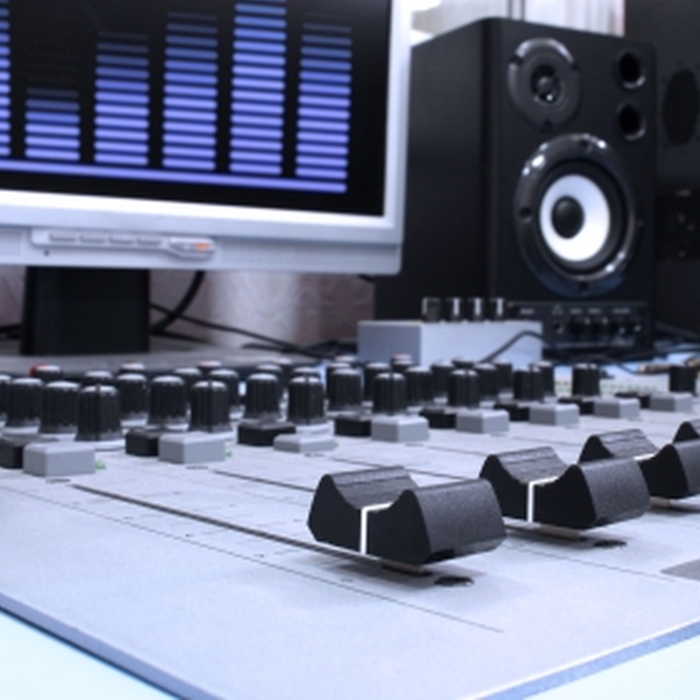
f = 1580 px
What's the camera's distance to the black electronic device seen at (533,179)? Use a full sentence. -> The camera sees the black electronic device seen at (533,179) at a depth of 44.3 inches.
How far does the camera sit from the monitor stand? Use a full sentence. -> From where the picture was taken, the monitor stand is about 37.9 inches away.
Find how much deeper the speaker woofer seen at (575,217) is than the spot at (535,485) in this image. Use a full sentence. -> How much farther the speaker woofer seen at (575,217) is than the spot at (535,485) from the camera: 23.1 inches.
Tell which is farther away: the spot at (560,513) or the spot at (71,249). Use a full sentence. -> Comparing how far the spot at (560,513) and the spot at (71,249) are from the camera, the farther is the spot at (71,249).
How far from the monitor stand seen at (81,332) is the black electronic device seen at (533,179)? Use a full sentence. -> From the black electronic device seen at (533,179) to the monitor stand seen at (81,332) it is 13.6 inches.
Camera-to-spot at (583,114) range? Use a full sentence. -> Relative to the camera, the spot at (583,114) sits at a depth of 46.0 inches.
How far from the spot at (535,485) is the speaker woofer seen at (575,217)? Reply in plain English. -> Straight-line distance, the speaker woofer seen at (575,217) to the spot at (535,485): 23.9 inches.
